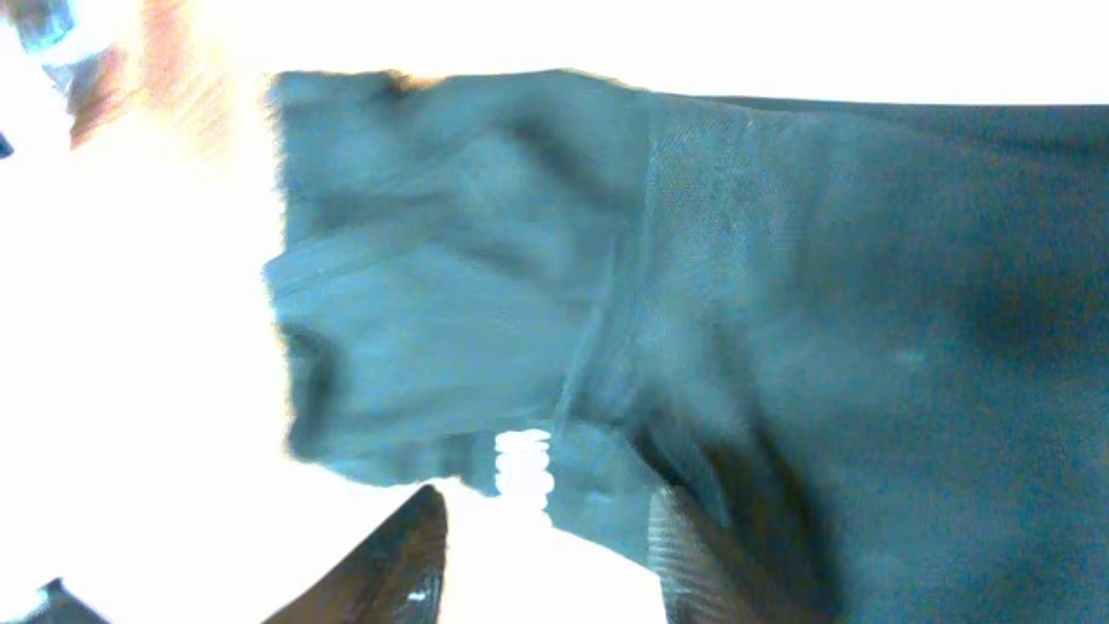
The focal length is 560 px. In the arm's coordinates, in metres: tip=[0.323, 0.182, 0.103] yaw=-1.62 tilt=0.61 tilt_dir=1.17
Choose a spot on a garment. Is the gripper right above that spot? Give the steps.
Garment: at (768, 292)
Where the gripper would land: (734, 353)
Gap right in the image ≈ 0.009 m
Gap up in the image ≈ 0.021 m
Image right, in the arm's axes = (cos(yaw), sin(yaw)) = (cos(-1.62), sin(-1.62)) = (-0.049, -0.999)
Image up, in the arm's axes = (-sin(yaw), cos(yaw)) = (0.999, -0.049)
Move = gap right * image right + gap up * image up = 0.009 * (-0.049, -0.999) + 0.021 * (0.999, -0.049) = (0.021, -0.010) m
Target = tip + move = (0.323, 0.182) + (0.021, -0.010) = (0.344, 0.172) m
Length of the move = sqrt(0.021^2 + (-0.010)^2) = 0.023 m
Lined up (within 0.02 m)? 0.023 >= 0.02, so no
